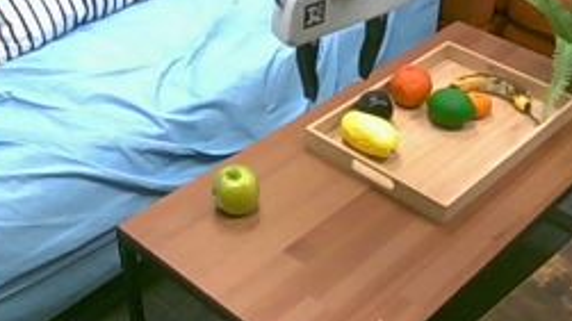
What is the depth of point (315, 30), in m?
1.060
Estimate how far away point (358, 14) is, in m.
1.093
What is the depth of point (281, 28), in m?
1.035
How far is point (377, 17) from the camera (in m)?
1.127
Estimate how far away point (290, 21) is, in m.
1.028
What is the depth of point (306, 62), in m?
1.094
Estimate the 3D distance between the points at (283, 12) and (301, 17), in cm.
2.3
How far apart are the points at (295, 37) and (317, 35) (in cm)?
3.6
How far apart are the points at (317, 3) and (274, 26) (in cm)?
5.6
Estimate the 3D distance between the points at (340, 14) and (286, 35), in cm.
8.0
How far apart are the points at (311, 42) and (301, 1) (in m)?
0.069
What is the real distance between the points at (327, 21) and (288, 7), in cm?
6.5
